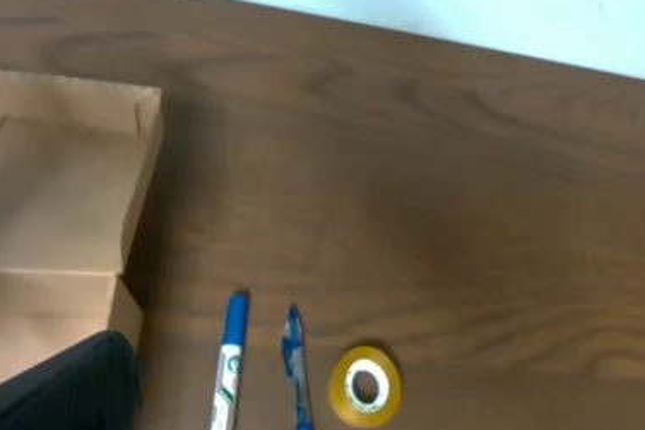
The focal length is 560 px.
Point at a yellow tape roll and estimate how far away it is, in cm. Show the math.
Location: (366, 413)
Opposite edges: (329, 387), (401, 387)
Apparent size = 401 - 329 = 72 px
True size ≈ 5.5 cm
Depth = focal length × true size / apparent size = 560 × 5.5 / 72 = 42.8 cm
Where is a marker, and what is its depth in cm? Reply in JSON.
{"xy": [226, 391], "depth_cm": 40.1}
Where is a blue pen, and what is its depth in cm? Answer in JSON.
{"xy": [295, 331], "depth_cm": 44.1}
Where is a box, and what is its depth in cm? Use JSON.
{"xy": [40, 141], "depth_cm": 39.8}
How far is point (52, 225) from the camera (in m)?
0.35
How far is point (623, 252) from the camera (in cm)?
55.4
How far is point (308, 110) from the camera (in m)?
0.54
